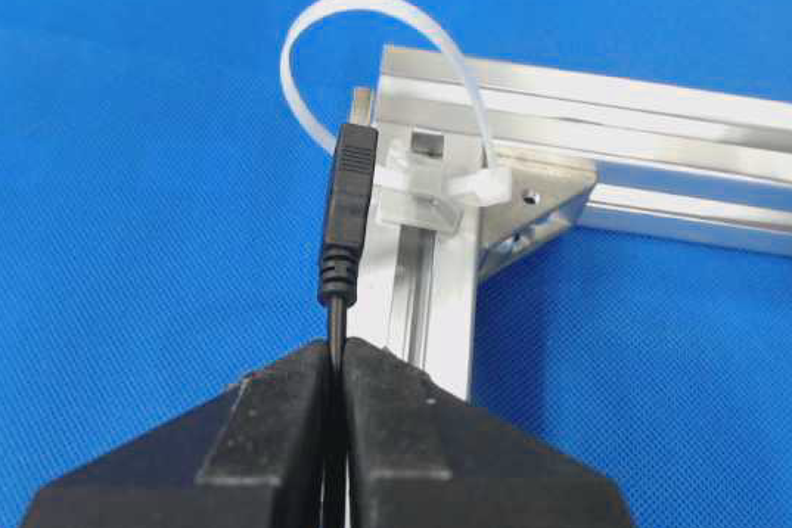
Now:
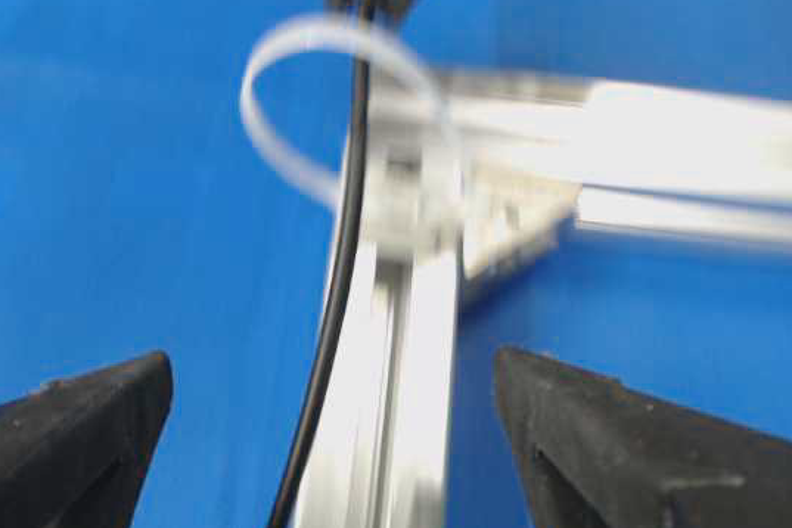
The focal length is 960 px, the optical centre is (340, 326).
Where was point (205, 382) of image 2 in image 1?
[224, 353]
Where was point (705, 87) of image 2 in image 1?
[716, 80]
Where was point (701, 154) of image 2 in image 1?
[715, 141]
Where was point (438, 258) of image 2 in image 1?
[458, 236]
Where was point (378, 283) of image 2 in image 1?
[401, 260]
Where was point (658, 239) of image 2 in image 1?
[670, 225]
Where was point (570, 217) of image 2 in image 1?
[585, 200]
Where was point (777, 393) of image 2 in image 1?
[783, 377]
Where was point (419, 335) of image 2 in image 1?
[439, 309]
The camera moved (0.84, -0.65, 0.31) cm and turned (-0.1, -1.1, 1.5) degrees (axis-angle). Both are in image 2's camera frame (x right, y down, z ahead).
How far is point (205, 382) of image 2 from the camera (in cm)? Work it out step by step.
Match in image 1: (224, 353)
Lens distortion: small
With the camera's turn undone = (224, 353) rotated by (0.1, 1.1, -1.5) degrees = (243, 354)
Shift in x = 243 - 205 = 38 px
Pixels from centre = 243 - 340 = -97 px
Depth = (focal length * move right - pixels from centre * move ahead) / shift = (960 * 0.84 - (-97) * 0.31) / 38 = (806.4 - (-30.07)) / 38 = 836.47 / 38 = 22.0 cm
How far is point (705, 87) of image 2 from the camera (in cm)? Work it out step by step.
Match in image 1: (716, 80)
Lens distortion: small
With the camera's turn undone = (716, 80) rotated by (0.1, 1.1, -1.5) degrees = (731, 66)
Shift in x = 731 - 705 = 26 px
Pixels from centre = 731 - 340 = 391 px
Depth = (focal length * move right - pixels from centre * move ahead) / shift = (960 * 0.84 - 391 * 0.31) / 26 = (806.4 - 121.21) / 26 = 685.19 / 26 = 26.4 cm
